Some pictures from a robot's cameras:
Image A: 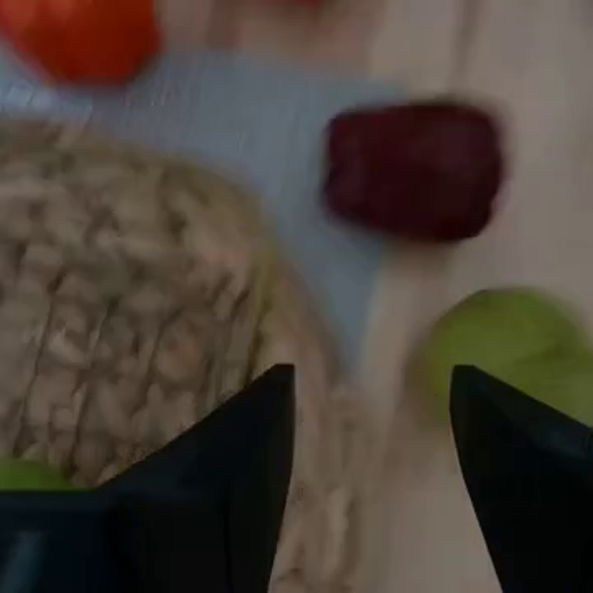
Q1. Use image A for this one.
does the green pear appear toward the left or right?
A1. Right

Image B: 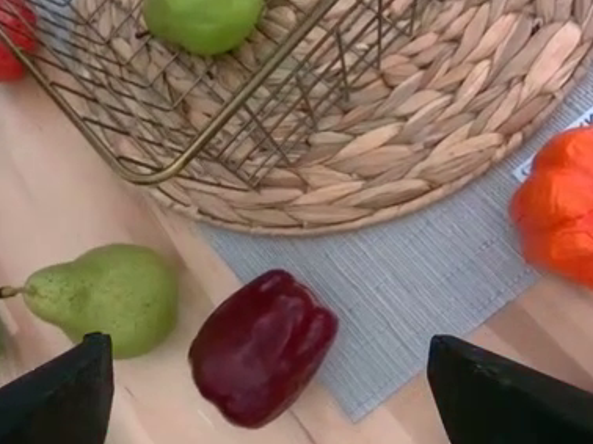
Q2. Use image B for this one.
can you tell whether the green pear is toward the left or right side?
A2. Left

